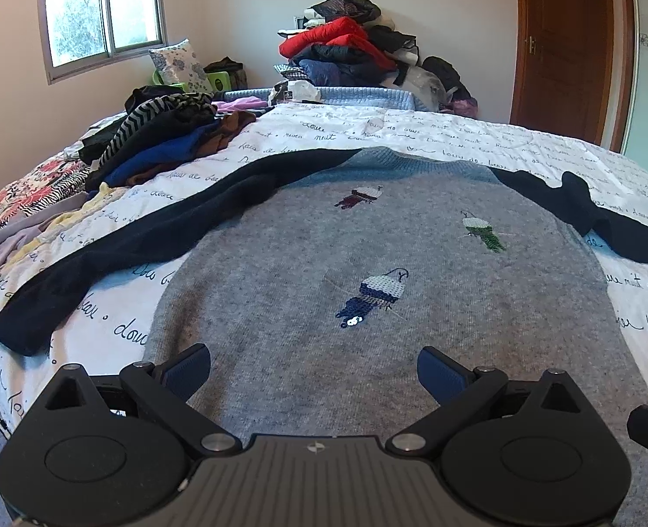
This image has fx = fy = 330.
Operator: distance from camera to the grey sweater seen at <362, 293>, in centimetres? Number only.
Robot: 25.8
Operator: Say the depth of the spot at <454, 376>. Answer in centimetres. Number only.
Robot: 10.3
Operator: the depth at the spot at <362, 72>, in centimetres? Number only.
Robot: 167.6
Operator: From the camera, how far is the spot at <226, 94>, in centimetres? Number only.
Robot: 121.7
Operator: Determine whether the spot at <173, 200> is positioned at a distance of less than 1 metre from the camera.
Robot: yes
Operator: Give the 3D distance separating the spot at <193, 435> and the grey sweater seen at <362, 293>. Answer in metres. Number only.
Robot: 0.207
